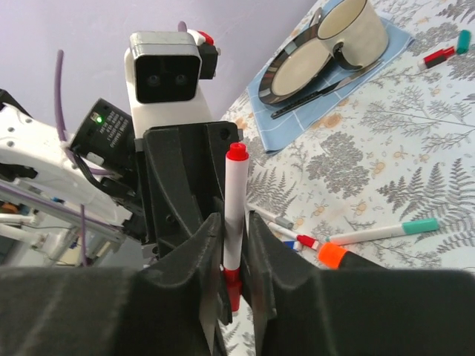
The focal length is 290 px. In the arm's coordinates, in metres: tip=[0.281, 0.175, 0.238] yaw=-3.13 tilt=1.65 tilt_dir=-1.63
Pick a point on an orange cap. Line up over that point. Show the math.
Orange cap: pixel (330, 255)
Going straight down, the gripper lands at: (411, 331)
Offset right in the picture ≈ -0.049 m
Offset up in the picture ≈ 0.092 m
Picture right, in the arm's axes = (cos(yaw), sin(yaw)) = (cos(-3.13), sin(-3.13)) = (-1.000, -0.012)
Picture up, in the arm's axes = (-sin(yaw), cos(yaw)) = (0.012, -1.000)
Move = offset right × picture right + offset up × picture up = -0.049 × (-1.000, -0.012) + 0.092 × (0.012, -1.000) = (0.050, -0.091) m
Goal = tip + move = (0.281, 0.175) + (0.050, -0.091) = (0.331, 0.084) m
Length of the move = √(0.050² + (-0.091)²) = 0.104 m
Already lined up (within 0.02 m)? 0.104 ≥ 0.02, so no
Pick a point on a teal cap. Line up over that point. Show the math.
Teal cap: pixel (426, 225)
Going straight down, the gripper lands at: (411, 331)
Offset right in the picture ≈ 0.055 m
Offset up in the picture ≈ 0.083 m
Picture right, in the arm's axes = (cos(yaw), sin(yaw)) = (cos(-3.13), sin(-3.13)) = (-1.000, -0.012)
Picture up, in the arm's axes = (-sin(yaw), cos(yaw)) = (0.012, -1.000)
Move = offset right × picture right + offset up × picture up = 0.055 × (-1.000, -0.012) + 0.083 × (0.012, -1.000) = (-0.054, -0.084) m
Goal = tip + move = (0.281, 0.175) + (-0.054, -0.084) = (0.227, 0.091) m
Length of the move = √((-0.054)² + (-0.084)²) = 0.100 m
Already lined up (within 0.02 m)? 0.100 ≥ 0.02, so no
